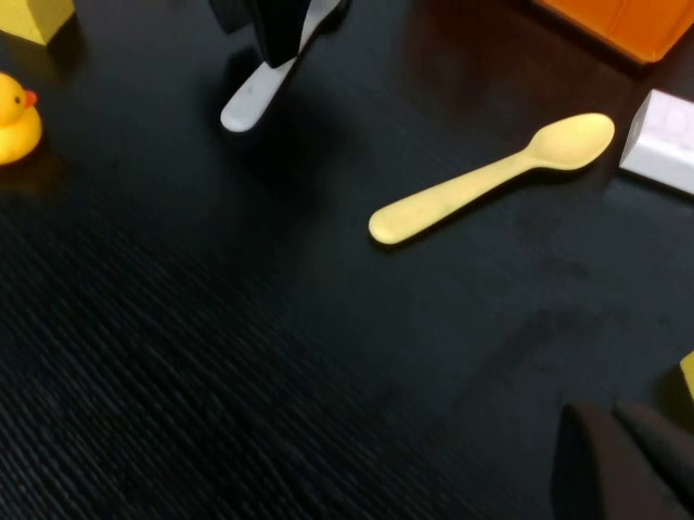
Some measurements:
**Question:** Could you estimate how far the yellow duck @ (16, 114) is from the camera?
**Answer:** About 13.9 inches from the camera.

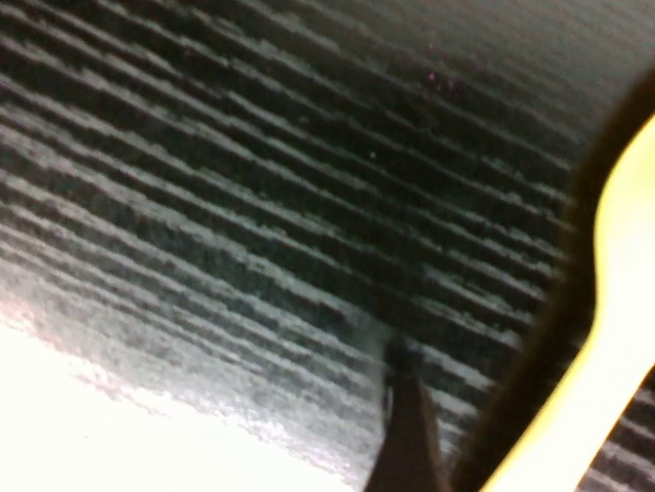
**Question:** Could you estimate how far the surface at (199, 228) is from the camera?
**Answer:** About 4.8 inches from the camera.

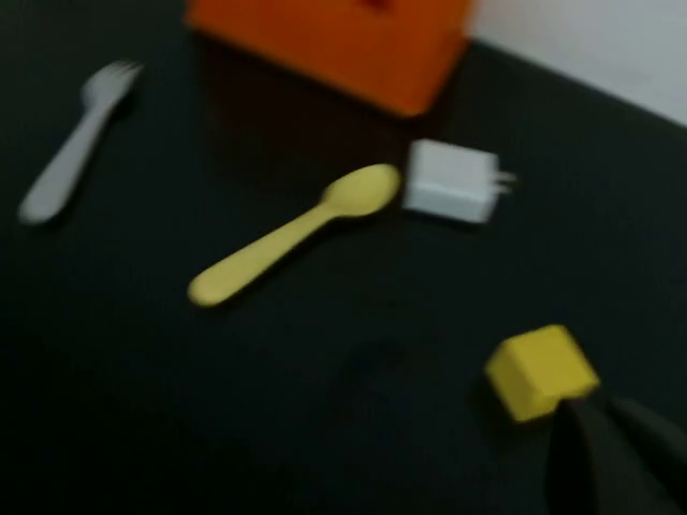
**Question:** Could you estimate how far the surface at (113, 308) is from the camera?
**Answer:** About 14.6 inches from the camera.

